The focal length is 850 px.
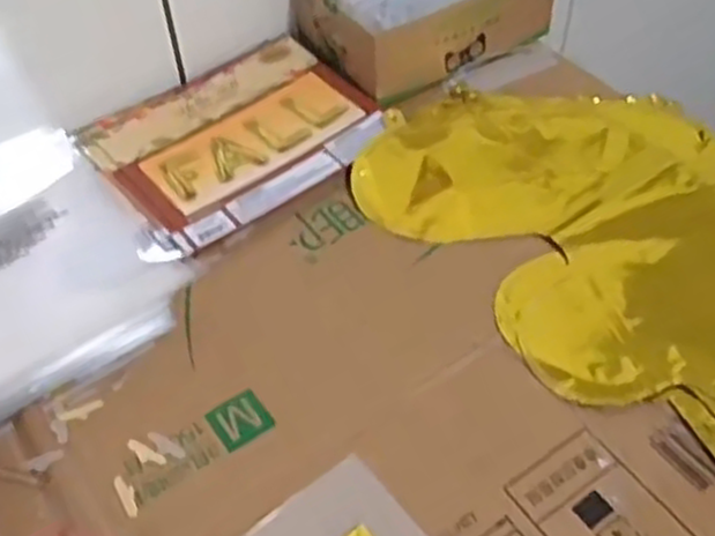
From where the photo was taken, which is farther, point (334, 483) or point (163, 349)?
point (163, 349)

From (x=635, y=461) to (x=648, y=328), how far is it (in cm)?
9.5

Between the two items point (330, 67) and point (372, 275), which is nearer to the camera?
point (372, 275)

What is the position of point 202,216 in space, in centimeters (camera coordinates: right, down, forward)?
(-11.3, -3.8, 60.9)

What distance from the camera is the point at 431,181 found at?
63.5 cm

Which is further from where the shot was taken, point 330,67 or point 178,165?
point 330,67

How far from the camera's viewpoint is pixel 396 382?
0.525 meters

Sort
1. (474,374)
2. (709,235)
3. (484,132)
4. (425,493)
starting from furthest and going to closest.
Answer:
(484,132) → (709,235) → (474,374) → (425,493)

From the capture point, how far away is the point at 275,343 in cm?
54.7

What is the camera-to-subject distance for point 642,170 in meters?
0.636

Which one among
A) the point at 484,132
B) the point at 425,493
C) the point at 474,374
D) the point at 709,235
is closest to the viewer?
the point at 425,493

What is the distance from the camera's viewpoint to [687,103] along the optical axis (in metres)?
1.493

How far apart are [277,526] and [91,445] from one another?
5.01 inches

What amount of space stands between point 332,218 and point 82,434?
9.03 inches

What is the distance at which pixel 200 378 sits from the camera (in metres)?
0.537

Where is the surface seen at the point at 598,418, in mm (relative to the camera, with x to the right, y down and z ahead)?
(142, 89, 512)

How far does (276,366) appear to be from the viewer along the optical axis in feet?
1.764

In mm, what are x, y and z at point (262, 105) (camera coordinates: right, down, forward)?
(-79, -134, 693)

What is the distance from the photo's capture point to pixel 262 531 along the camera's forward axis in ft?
1.522

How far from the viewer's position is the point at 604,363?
20.89 inches

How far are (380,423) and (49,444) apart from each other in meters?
0.202

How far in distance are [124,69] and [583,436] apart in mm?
447

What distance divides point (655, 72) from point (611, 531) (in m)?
1.180
